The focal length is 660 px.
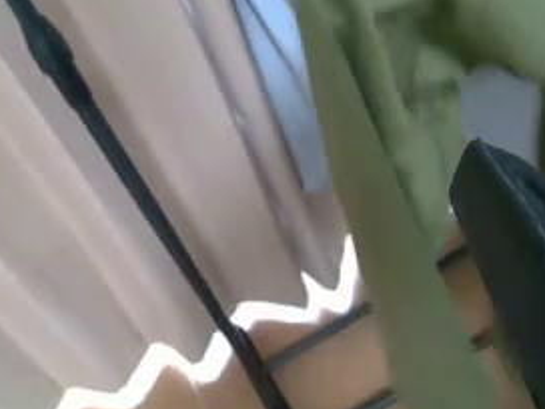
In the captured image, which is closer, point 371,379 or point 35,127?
point 35,127

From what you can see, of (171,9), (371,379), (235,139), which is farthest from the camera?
(371,379)

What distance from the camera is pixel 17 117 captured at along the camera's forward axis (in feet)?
2.706

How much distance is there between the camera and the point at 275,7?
0.837 meters

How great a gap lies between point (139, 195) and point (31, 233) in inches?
11.84

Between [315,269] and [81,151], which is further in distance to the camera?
[315,269]

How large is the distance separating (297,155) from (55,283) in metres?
0.437

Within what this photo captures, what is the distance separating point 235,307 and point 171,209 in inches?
12.49

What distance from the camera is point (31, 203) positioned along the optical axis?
0.935m

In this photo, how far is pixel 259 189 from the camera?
3.474 ft

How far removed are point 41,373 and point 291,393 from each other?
0.471 meters

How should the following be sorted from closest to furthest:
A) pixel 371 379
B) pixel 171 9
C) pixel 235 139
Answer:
pixel 171 9
pixel 235 139
pixel 371 379

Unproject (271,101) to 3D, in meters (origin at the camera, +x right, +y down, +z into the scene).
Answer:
(-0.006, -0.150, 0.961)

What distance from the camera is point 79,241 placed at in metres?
1.032

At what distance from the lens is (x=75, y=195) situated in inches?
36.87

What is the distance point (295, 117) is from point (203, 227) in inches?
10.40

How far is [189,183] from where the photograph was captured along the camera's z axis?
3.432ft

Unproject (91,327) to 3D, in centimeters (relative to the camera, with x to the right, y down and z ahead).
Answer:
(-31.9, 21.5, 112.4)

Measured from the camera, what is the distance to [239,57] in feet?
2.872

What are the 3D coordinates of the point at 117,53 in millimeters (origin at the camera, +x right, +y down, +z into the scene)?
(-206, -201, 846)

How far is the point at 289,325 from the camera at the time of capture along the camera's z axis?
1312 millimetres

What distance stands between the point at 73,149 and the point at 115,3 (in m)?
0.203

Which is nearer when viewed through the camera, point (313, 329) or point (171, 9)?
point (171, 9)
